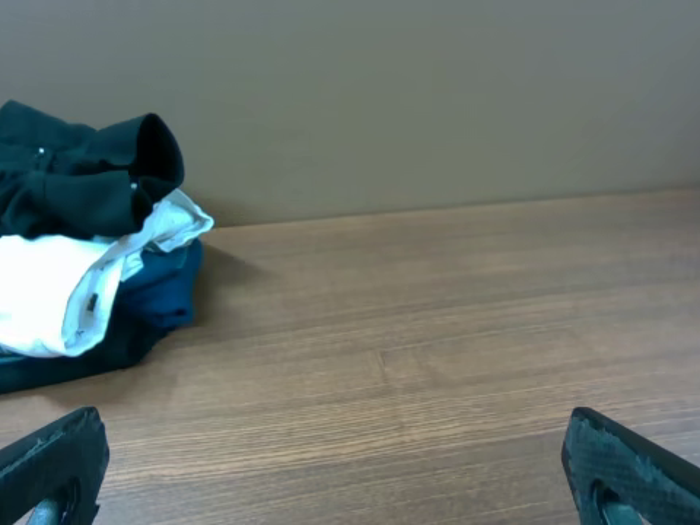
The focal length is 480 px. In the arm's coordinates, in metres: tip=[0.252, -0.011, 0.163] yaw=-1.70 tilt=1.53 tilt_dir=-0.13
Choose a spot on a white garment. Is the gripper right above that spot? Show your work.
White garment: at (35, 298)
Going straight down, the gripper lands: below the picture
Gap right in the picture ≈ -0.204 m
Gap up in the picture ≈ 0.198 m
Picture right, in the arm's axes = (cos(yaw), sin(yaw)) = (cos(-1.70), sin(-1.70)) = (-0.129, -0.992)
Picture up, in the arm's axes = (-sin(yaw), cos(yaw)) = (0.992, -0.129)
Move = gap right × picture right + gap up × picture up = -0.204 × (-0.129, -0.992) + 0.198 × (0.992, -0.129) = (0.223, 0.177) m
Goal = tip + move = (0.252, -0.011) + (0.223, 0.177) = (0.475, 0.166) m
Distance to move = √(0.223² + 0.177²) = 0.285 m
Lined up (within 0.02 m)? 0.285 ≥ 0.02, so no
